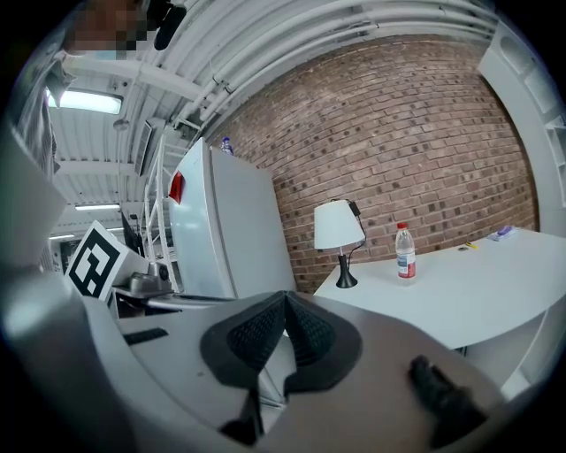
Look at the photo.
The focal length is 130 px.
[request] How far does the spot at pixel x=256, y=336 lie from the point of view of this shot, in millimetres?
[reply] The camera sees the spot at pixel x=256, y=336 at a depth of 67mm.
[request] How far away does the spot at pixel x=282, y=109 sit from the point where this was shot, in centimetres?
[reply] From the lens, the spot at pixel x=282, y=109 is about 94.9cm away.
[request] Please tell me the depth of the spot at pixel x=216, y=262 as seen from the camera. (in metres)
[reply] In camera coordinates, the spot at pixel x=216, y=262 has a depth of 0.462m.
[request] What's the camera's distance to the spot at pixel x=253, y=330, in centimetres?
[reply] The spot at pixel x=253, y=330 appears at a camera distance of 6.5cm.
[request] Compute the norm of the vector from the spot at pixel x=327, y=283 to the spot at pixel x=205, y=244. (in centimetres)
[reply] The Euclidean distance from the spot at pixel x=327, y=283 to the spot at pixel x=205, y=244 measures 58.1cm.
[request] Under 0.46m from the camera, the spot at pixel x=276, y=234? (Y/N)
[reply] N
